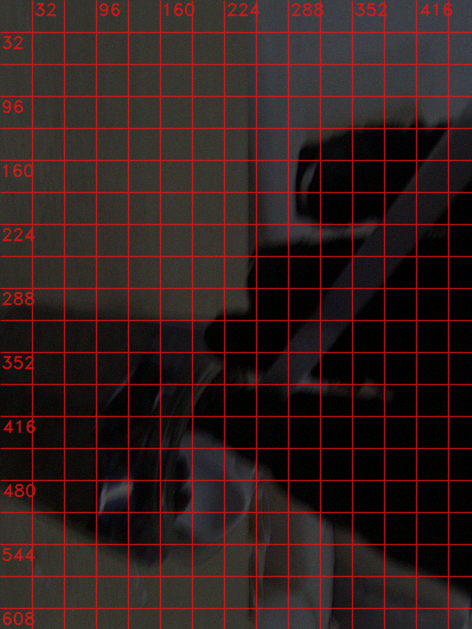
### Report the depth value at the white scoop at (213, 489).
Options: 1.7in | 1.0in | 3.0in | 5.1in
5.1in

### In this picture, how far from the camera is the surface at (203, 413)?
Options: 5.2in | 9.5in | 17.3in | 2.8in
5.2in

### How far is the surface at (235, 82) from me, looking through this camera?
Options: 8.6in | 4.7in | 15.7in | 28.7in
15.7in

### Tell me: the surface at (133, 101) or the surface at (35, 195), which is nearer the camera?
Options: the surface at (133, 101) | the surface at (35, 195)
the surface at (35, 195)

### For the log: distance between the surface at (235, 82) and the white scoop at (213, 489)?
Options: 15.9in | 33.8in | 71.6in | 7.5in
15.9in

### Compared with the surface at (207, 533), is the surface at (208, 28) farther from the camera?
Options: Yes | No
Yes

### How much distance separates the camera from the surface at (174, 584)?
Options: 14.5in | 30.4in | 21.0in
14.5in

